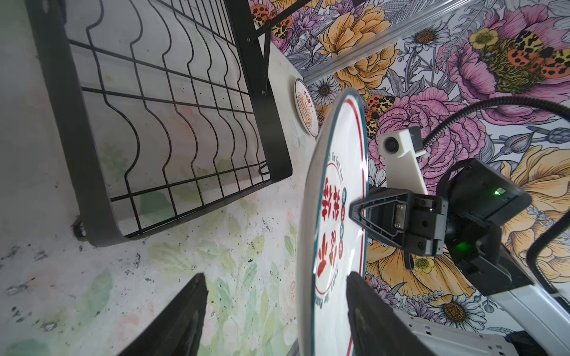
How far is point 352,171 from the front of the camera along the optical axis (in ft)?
0.69

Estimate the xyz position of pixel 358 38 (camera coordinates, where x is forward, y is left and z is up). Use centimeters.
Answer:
(73.2, -29.4, 45.5)

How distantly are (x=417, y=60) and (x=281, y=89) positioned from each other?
0.49m

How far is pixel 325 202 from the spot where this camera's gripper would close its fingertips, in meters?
0.06

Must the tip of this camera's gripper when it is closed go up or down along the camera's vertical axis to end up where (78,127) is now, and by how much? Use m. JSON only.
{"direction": "up", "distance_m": 0.077}

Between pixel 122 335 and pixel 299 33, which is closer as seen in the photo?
pixel 122 335

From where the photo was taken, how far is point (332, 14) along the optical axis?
0.61 metres

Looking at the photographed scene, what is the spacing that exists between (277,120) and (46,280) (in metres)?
0.32

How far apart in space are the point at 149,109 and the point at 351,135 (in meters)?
0.21

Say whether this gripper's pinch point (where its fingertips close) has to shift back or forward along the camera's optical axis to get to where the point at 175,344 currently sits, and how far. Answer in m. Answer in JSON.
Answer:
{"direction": "back", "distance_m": 0.032}

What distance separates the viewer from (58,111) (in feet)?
0.45

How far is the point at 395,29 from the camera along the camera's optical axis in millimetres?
698

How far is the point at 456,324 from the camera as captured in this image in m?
0.61

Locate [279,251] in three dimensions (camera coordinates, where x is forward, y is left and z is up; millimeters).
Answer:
(400, -3, -150)

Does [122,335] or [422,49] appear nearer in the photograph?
[122,335]

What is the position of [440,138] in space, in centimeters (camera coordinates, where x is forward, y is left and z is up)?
(65.0, -52.8, 9.9)

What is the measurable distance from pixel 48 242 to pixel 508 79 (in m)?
0.98

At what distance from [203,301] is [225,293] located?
0.21m

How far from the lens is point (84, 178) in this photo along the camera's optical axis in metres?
0.13

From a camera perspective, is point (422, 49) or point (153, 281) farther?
point (422, 49)

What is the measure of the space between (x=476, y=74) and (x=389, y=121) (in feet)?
0.84

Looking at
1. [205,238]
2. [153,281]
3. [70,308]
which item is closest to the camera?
[70,308]

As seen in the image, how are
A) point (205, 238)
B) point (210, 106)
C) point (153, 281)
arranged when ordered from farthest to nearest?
point (210, 106) → point (205, 238) → point (153, 281)

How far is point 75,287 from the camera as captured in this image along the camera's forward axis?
154 millimetres

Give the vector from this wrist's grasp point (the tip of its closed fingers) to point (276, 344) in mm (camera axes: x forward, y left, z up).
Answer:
(241, 1, -221)

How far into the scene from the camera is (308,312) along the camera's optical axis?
0.09m

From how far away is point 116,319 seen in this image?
0.559 ft
